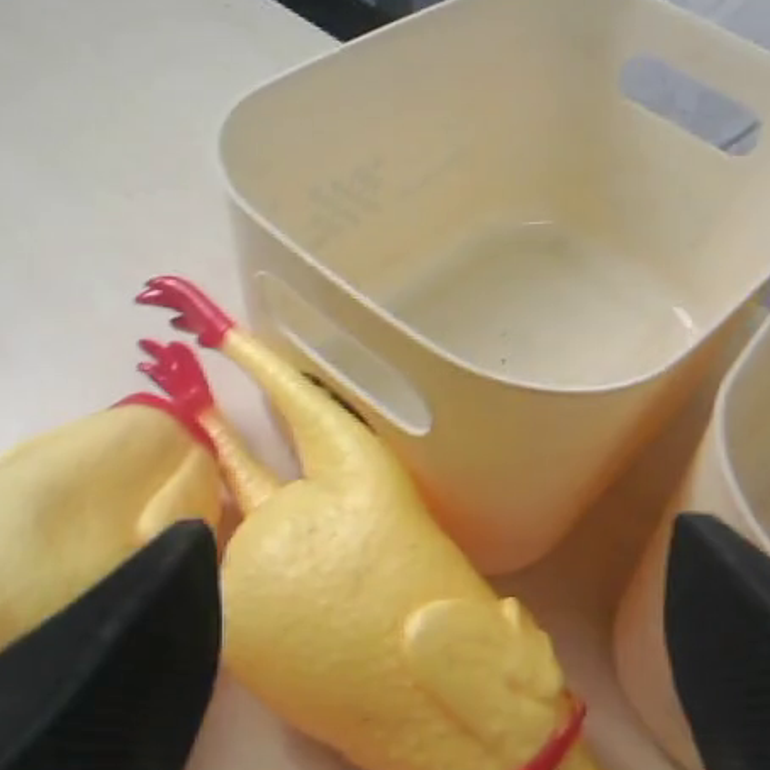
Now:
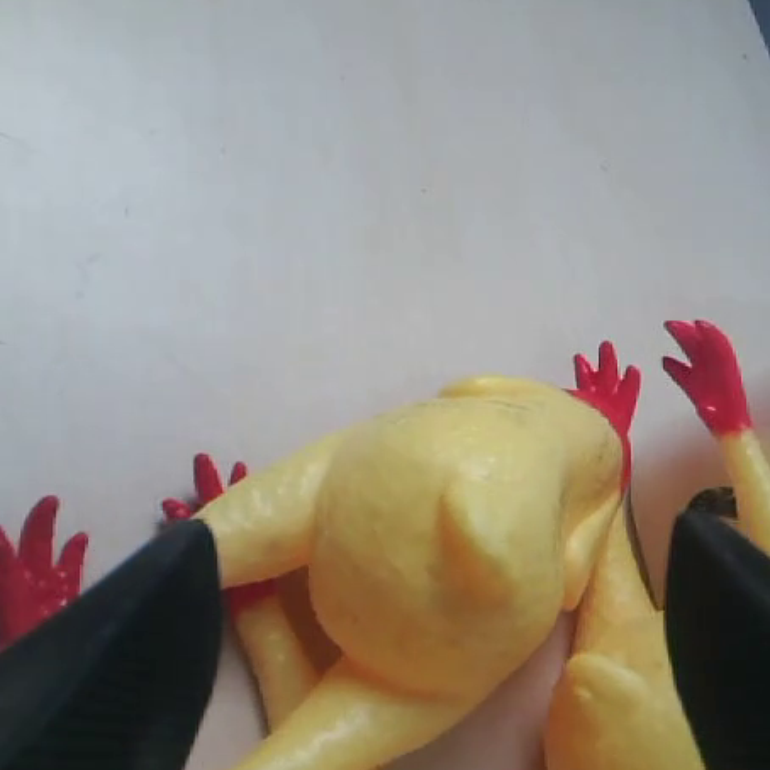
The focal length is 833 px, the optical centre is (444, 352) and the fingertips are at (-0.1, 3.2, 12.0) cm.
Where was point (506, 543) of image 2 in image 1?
out of view
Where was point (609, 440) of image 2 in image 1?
[139, 423]
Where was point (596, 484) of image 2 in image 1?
[142, 461]
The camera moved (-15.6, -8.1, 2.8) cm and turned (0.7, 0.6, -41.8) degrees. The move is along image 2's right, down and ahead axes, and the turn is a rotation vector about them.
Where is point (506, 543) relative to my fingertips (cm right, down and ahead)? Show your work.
In image 1: out of view, so can't triangulate
Estimated depth ~ 19.4 cm
Right of the camera = (x - centre x) * depth / focal length = (506 - 444) * 19.4 / 833 = 1.4 cm
Down from the camera = (y - centre y) * depth / focal length = (543 - 352) * 19.4 / 833 = 4.4 cm
From the fingertips = (right, down, depth) - fingertips = (1.4, 4.4, 19.4) - (-0.1, 3.2, 12.0) = (1.5, 1.2, 7.4) cm
Would closing now pinch that exact spot? no
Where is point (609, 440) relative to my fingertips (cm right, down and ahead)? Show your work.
In image 1: (139, 423)
Lens distortion: small
Without the rotation = (139, 423) rotated by (-0.7, -0.6, 41.8) degrees = (157, 207)
Shift in x = 157 - 609 = -452 px
Pixels from centre = 157 - 444 = -287 px
Depth = (focal length * move right - pixels from centre * move ahead) / shift = (833 * (-15.6) - (-287) * 2.8) / (-452) = (-12994.8 - (-803.6)) / (-452) = -12191.2 / (-452) = 27.0 cm
Right of the camera = (x - centre x) * depth / focal length = (609 - 444) * 27.0 / 833 = 5.3 cm
Down from the camera = (y - centre y) * depth / focal length = (440 - 352) * 27.0 / 833 = 2.9 cm
From the fingertips = (right, down, depth) - fingertips = (5.3, 2.9, 27.0) - (-0.1, 3.2, 12.0) = (5.4, -0.3, 15.0) cm
Would closing now pinch that exact spot? no
